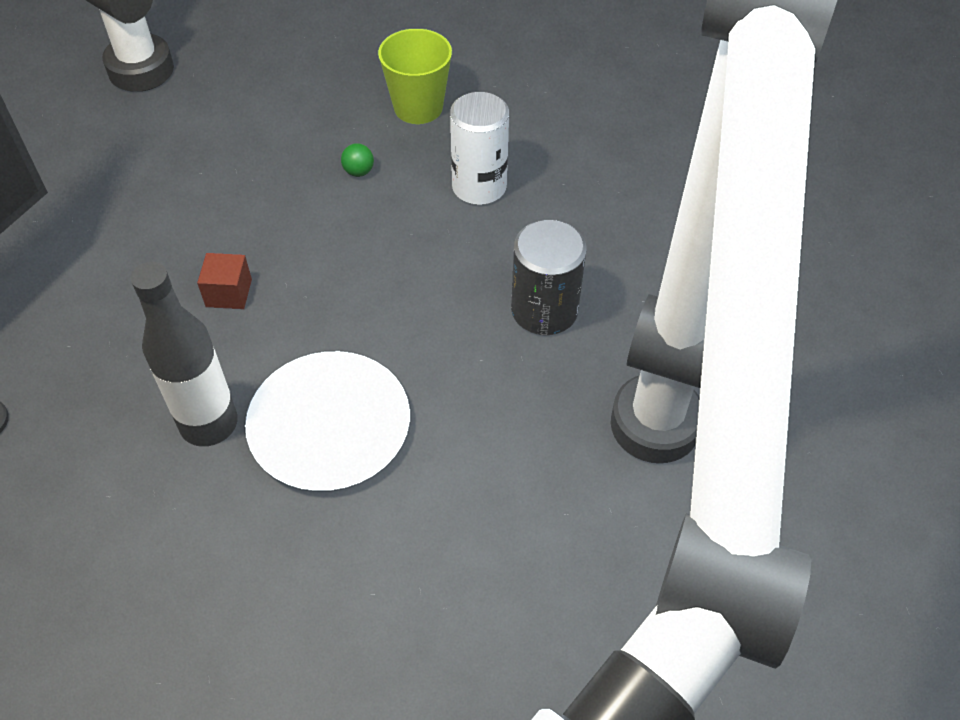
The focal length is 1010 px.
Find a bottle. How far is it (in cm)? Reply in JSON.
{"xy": [183, 361], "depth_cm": 90.6}
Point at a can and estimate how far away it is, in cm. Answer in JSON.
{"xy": [479, 147], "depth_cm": 113.4}
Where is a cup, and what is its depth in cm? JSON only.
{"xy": [416, 57], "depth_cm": 129.2}
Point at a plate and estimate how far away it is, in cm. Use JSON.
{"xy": [327, 420], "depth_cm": 103.3}
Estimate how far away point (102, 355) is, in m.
1.084
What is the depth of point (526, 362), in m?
1.081
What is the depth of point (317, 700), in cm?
87.4
